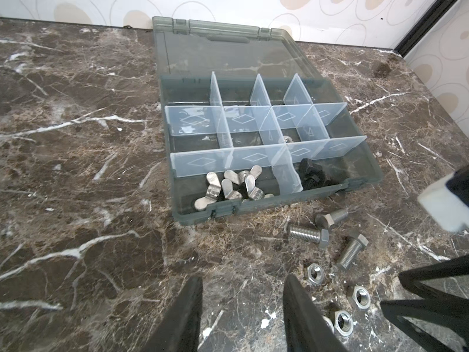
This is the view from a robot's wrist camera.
end effector tip to the grey organiser box near [245, 93] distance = 304 mm.
the screw near [312, 235] side relative to gripper (left/right) = Right.
the silver nut near [358, 297] forward separation from the fingertips along the tool axis = 98 mm.
the silver nut near [358, 297] lateral position vs fingertips = 151 mm right.
gripper advance needed to reach the screw near [312, 235] = 136 mm.
